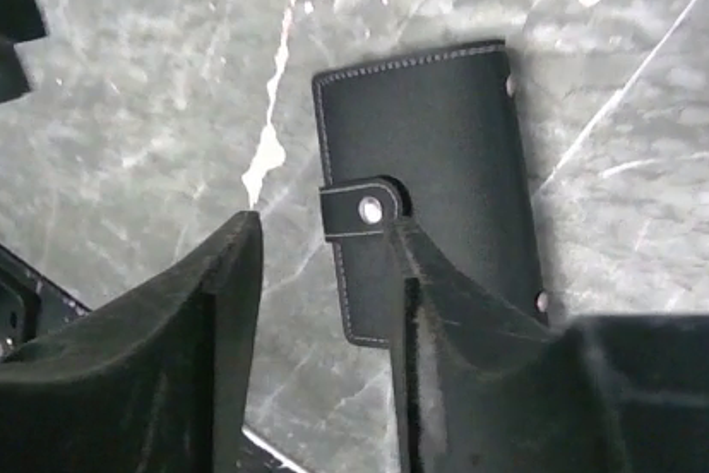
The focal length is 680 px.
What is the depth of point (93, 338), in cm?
8.1
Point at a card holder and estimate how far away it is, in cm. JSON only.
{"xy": [417, 129], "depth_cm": 23.3}
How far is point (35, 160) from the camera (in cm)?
39.4
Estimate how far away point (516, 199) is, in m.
0.220
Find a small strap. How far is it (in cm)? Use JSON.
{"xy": [357, 209], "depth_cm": 24.4}
